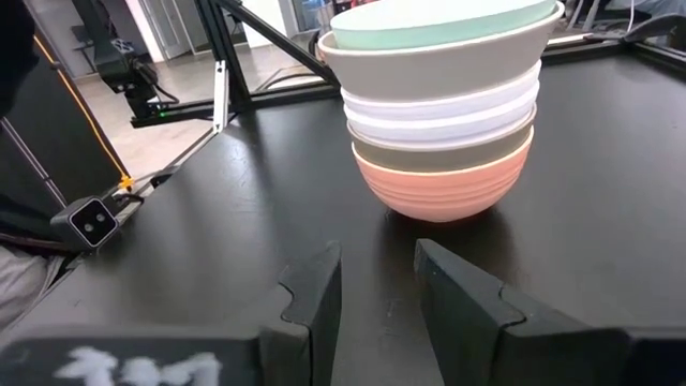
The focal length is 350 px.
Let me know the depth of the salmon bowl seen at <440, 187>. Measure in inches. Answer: 10.2 inches.
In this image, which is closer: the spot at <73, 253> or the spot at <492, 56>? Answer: The spot at <492, 56>.
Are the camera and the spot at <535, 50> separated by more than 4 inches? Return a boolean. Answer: True
